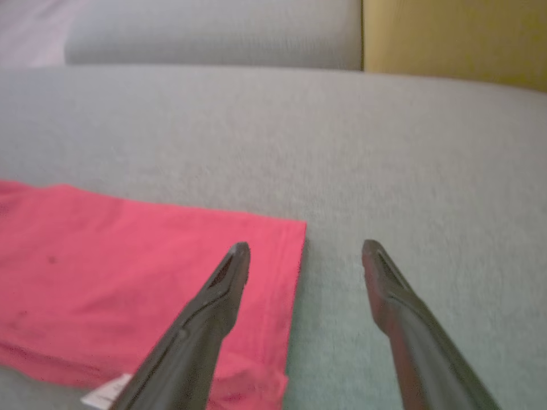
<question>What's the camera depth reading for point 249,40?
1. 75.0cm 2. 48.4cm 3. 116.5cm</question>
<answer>2</answer>
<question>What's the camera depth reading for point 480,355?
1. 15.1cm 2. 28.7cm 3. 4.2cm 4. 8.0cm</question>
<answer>1</answer>
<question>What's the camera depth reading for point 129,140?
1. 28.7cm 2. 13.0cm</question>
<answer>1</answer>
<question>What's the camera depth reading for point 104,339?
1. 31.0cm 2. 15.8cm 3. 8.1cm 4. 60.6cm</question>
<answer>2</answer>
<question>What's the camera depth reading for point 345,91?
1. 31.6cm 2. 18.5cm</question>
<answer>1</answer>
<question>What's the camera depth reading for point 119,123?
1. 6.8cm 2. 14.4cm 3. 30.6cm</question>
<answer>3</answer>
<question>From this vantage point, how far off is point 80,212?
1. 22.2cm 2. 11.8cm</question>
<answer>1</answer>
